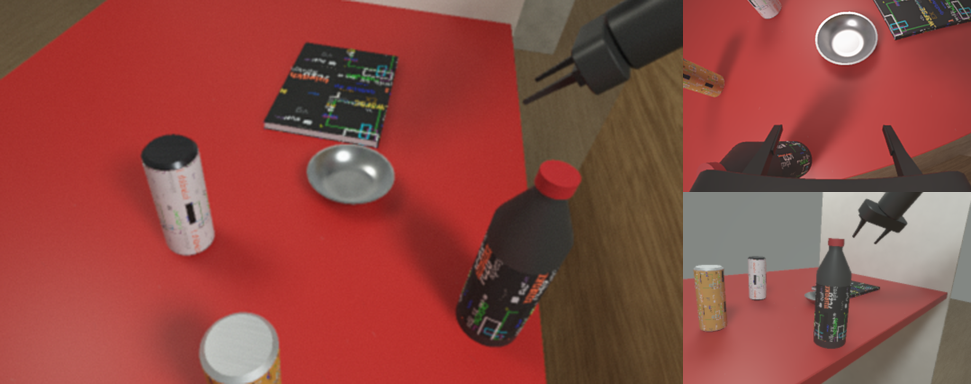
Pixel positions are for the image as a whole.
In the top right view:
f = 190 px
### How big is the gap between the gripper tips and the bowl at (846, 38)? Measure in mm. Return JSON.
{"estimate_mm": 266}

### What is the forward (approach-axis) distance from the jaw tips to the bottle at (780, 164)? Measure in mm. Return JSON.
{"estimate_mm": 45}

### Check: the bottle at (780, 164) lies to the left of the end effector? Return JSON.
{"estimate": true}

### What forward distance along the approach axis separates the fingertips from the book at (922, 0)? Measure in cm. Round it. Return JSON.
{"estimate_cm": 29}

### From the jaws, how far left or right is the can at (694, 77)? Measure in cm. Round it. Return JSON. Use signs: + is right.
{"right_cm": -26}

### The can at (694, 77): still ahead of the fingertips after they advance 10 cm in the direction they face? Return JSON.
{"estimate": true}

